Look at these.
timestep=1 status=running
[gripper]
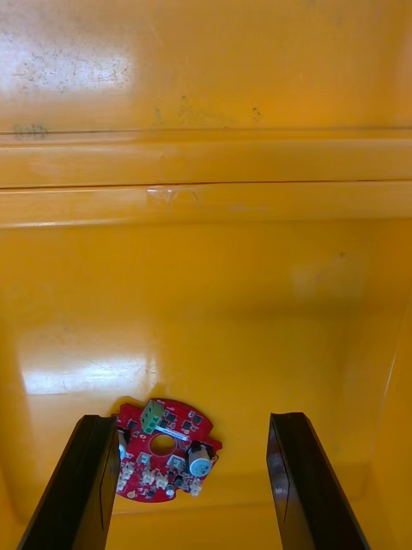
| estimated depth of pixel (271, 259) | 21.0 cm |
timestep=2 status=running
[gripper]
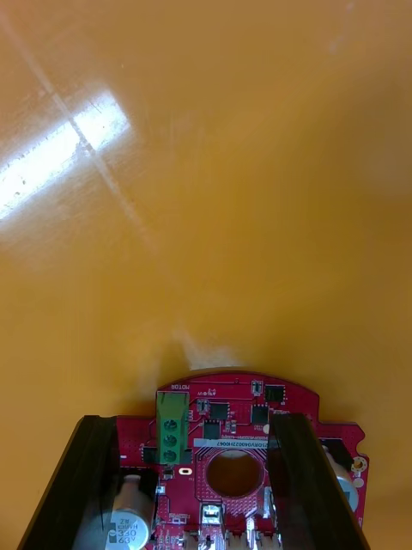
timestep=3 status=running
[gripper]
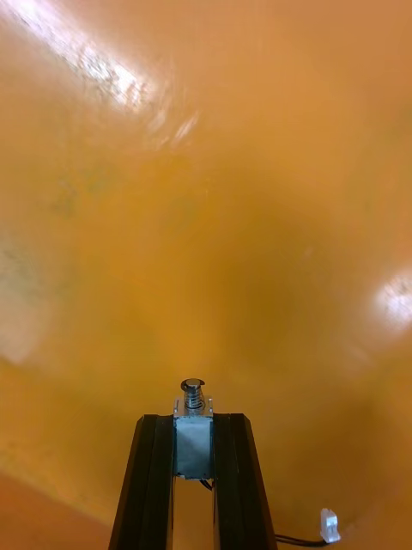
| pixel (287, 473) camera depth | 14.7 cm |
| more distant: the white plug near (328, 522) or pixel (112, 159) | the white plug near (328, 522) |
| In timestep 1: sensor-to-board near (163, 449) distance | 25.6 cm |
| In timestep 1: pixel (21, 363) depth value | 22.8 cm |
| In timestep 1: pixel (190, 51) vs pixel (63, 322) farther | pixel (63, 322) |
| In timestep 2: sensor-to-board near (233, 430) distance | 11.1 cm |
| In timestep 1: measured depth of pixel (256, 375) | 24.2 cm |
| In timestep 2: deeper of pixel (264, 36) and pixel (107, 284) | pixel (107, 284) |
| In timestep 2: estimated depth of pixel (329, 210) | 9.5 cm |
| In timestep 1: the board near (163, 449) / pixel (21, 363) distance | 12.2 cm |
